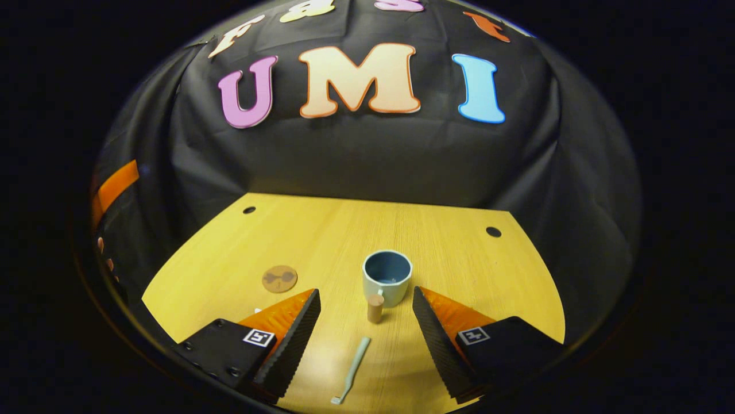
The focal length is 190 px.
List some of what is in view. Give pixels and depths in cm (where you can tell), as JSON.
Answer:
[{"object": "desktop", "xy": [459, 253], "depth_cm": 42.6}, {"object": "toothbrush", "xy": [352, 368]}, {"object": "coaster", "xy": [279, 279], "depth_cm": 34.1}, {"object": "cup", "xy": [387, 277], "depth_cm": 33.6}]

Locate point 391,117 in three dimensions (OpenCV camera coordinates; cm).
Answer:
(7.1, -32.3, 49.1)

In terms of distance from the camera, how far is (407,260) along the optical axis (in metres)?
0.28

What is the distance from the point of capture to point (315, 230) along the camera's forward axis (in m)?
0.51

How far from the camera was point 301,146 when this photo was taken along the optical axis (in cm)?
55.6

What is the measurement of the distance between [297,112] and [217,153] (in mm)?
374

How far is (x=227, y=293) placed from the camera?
0.943 feet

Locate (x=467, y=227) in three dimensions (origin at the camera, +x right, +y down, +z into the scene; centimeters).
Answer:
(31.6, 5.9, 52.5)

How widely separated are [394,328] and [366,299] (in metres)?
0.08

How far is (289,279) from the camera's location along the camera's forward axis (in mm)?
343

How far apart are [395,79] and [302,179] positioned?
506mm

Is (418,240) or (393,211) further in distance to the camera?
(393,211)

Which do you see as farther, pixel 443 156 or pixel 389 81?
pixel 443 156

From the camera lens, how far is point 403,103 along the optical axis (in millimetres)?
462

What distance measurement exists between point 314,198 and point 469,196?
0.59m

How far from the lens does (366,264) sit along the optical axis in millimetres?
282

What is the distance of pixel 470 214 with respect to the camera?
1.948 feet

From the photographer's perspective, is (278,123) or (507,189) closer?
(278,123)
